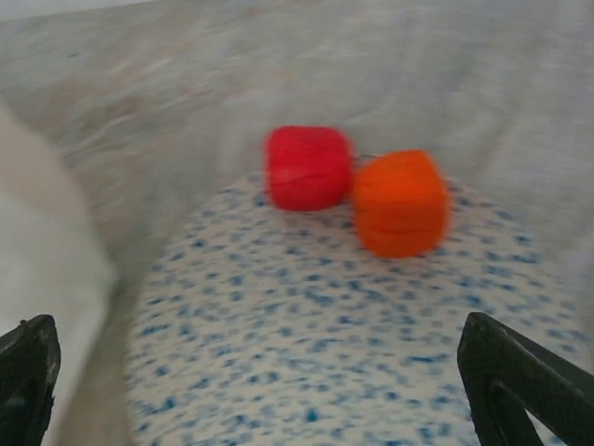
### What's the vertical direction in the image for the gripper to approach the speckled round plate near (336, 358)?
down

### If the robot picked up the red fruit near (308, 167), would it need to carry it left or right to reach the orange fruit near (401, 203)?
right

### To get the red fruit near (308, 167) onto the speckled round plate near (336, 358), is the required image direction down or up?
down

### Is the claw left of the speckled round plate near (336, 358)? Write 1 for yes and 0 for no.
1

### Does 200 mm of forward motion undershoot the speckled round plate near (336, 358), in terms of where the gripper's fingertips end up? Write 1 for yes and 0 for no.
0

### Would a 60 mm advance along the gripper axis move the fingertips beyond the level of the orange fruit near (401, 203)? Write 1 for yes and 0 for no.
0

### Within the camera frame, is the speckled round plate near (336, 358) situated up or down from the orange fruit near (401, 203)?
down

